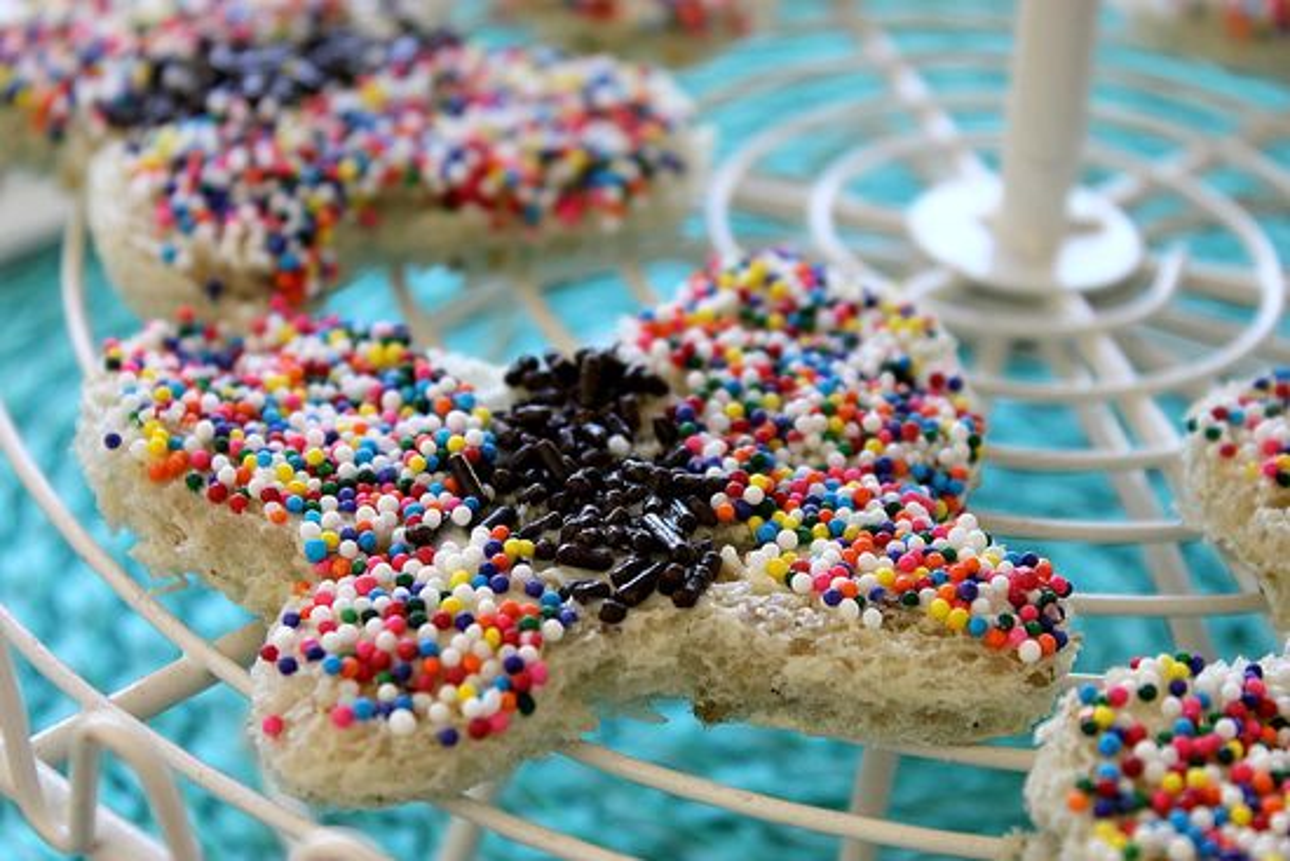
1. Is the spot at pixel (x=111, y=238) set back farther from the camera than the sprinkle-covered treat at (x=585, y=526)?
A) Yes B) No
A) Yes
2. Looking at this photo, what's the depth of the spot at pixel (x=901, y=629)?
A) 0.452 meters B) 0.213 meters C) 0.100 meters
B) 0.213 meters
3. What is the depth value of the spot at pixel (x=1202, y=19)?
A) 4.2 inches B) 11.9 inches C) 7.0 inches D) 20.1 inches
B) 11.9 inches
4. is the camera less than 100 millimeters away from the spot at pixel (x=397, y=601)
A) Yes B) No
B) No
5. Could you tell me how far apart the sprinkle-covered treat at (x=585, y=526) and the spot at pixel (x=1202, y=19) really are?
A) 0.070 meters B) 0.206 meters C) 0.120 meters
C) 0.120 meters
